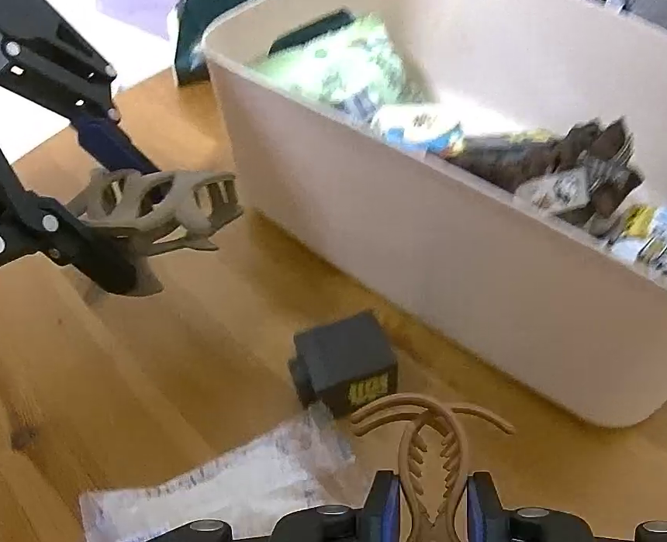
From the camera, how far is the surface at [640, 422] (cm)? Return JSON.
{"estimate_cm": 23.6}
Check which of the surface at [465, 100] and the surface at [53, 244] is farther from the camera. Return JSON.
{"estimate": "surface at [465, 100]"}
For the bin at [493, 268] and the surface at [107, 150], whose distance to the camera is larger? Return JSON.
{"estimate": "surface at [107, 150]"}
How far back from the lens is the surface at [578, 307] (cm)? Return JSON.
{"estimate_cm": 19.7}
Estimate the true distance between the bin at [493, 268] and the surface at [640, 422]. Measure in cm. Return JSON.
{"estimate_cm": 10.8}
